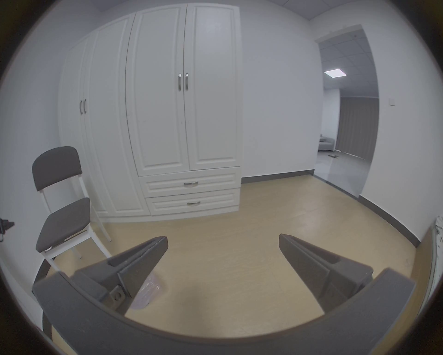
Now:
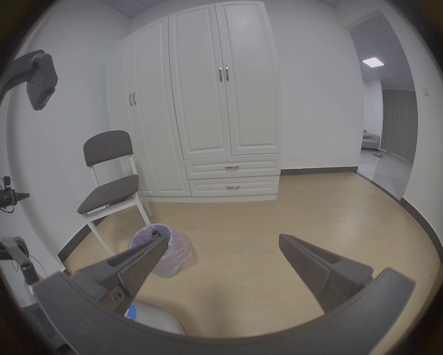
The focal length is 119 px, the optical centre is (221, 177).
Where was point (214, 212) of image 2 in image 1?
[176, 231]
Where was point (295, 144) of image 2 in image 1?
[254, 153]
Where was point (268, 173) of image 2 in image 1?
[229, 187]
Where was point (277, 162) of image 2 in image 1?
[237, 175]
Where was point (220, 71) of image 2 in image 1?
[179, 78]
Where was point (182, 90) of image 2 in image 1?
[136, 98]
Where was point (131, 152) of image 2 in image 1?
[80, 172]
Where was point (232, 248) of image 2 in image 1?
[200, 268]
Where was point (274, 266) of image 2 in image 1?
[244, 281]
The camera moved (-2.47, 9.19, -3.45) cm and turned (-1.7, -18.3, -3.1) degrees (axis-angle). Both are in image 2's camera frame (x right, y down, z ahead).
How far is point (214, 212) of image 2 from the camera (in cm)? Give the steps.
In image 1: (176, 231)
Lens distortion: too large to triangulate
Depth ≈ 100.3 cm
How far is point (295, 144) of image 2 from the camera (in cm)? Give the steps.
In image 1: (254, 153)
Lens distortion: too large to triangulate
Depth ≈ 131.6 cm
